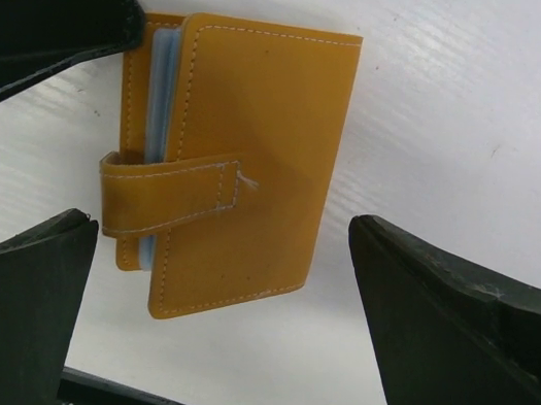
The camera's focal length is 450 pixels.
Along the line the hand is pointing, how far ahead of the fingertips does the card holder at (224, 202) lie in cm? No need to be exact. -> approx. 1 cm
